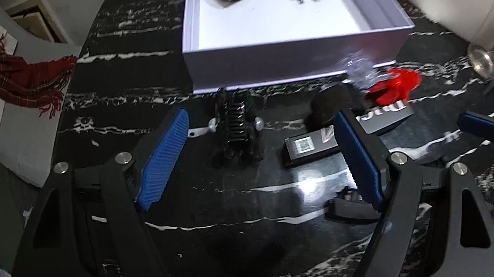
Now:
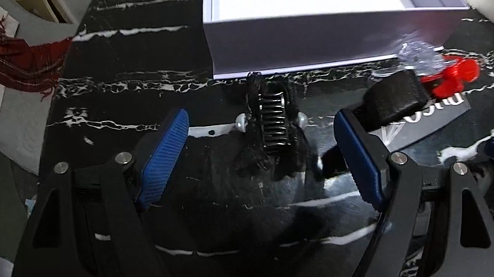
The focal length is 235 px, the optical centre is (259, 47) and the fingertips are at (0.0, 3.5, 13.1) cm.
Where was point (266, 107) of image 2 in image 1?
[230, 113]
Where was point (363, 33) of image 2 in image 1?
[314, 54]
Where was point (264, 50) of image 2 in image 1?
[234, 71]
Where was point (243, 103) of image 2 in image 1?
[214, 111]
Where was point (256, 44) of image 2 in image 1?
[224, 66]
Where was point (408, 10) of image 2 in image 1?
[355, 33]
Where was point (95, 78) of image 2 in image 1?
[99, 93]
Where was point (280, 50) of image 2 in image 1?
[247, 71]
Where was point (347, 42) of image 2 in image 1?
[302, 62]
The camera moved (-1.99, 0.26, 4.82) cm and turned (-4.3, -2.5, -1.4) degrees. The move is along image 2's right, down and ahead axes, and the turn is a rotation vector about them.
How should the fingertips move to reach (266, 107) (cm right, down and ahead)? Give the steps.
In image 1: (230, 113)
Lens distortion: small
Corrected for the turn = (230, 113) rotated by (4.3, 2.5, 1.4) degrees = (239, 93)
Parallax in x = 239 - 266 = -27 px
Pixels from centre = 239 - 259 = -20 px
Depth = (focal length * move right - pixels from centre * move ahead) / parallax = (235 * (-1.99) - (-20) * 4.82) / (-27) = (-467.65 - (-96.4)) / (-27) = -371.25 / (-27) = 13.8 cm
Right of the camera = (x - centre x) * depth / focal length = (266 - 259) * 13.8 / 235 = 0.4 cm
Down from the camera = (y - centre y) * depth / focal length = (107 - 47) * 13.8 / 235 = 3.5 cm
Offset = (right, down, depth) - fingertips = (0.4, 3.5, 13.8) - (0.0, 3.5, 13.1) = (0.4, 0.0, 0.7) cm
Between the fingers? maybe
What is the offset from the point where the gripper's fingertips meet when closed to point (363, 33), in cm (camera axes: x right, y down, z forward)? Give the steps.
In image 1: (314, 54)
Lens distortion: too large to triangulate
Depth ≈ 15.2 cm
Right of the camera ≈ 7.2 cm
Down from the camera ≈ -1.0 cm
Offset = (right, down, depth) - fingertips = (7.2, -1.0, 15.2) - (0.0, 3.5, 13.1) = (7.2, -4.5, 2.1) cm
Between the fingers? no
